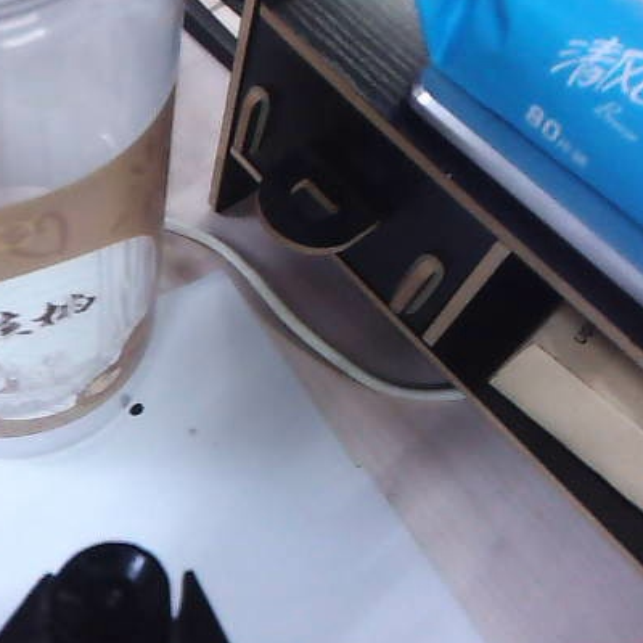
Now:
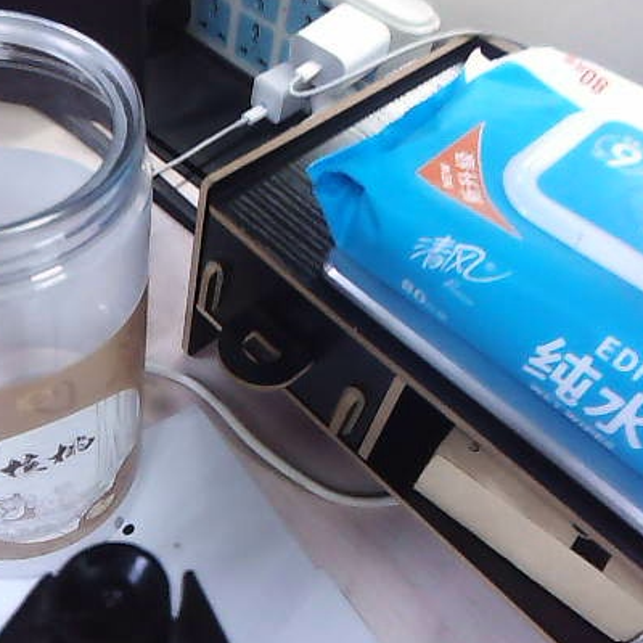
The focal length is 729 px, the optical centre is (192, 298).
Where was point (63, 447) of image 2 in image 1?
[53, 307]
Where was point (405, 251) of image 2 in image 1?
[546, 60]
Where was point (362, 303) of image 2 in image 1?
[462, 140]
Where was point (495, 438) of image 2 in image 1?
[628, 326]
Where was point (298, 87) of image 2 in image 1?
out of view
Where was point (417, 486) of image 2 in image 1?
[494, 381]
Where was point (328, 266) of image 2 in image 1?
[419, 89]
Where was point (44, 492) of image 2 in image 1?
[29, 362]
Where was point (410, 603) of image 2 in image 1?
[464, 513]
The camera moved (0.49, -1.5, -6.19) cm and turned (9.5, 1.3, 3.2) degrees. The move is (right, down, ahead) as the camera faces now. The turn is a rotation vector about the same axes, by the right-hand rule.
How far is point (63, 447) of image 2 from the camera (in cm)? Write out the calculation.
Match in image 1: (53, 307)
Lens distortion: small
Corrected for the turn = (53, 307) rotated by (-9.5, -1.3, -3.2) degrees = (37, 438)
Disparity in x = 37 − 63 = -26 px
Pixels from centre = 37 − 192 = -155 px
Depth = (focal length × move right − pixels from centre × move ahead) / disparity = (729 × 0.49 − (-155) × (-6.19)) / (-26) = (357.21 − 959.45) / (-26) = -602.24 / (-26) = 23.2 cm
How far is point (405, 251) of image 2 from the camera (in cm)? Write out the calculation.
Match in image 1: (546, 60)
Lens distortion: small
Corrected for the turn = (546, 60) rotated by (-9.5, -1.3, -3.2) degrees = (502, 172)
Disparity in x = 502 − 405 = 97 px
Pixels from centre = 502 − 192 = 310 px
Depth = (focal length × move right − pixels from centre × move ahead) / disparity = (729 × 0.49 − 310 × (-6.19)) / 97 = (357.21 − (-1918.9)) / 97 = 2276.11 / 97 = 23.5 cm
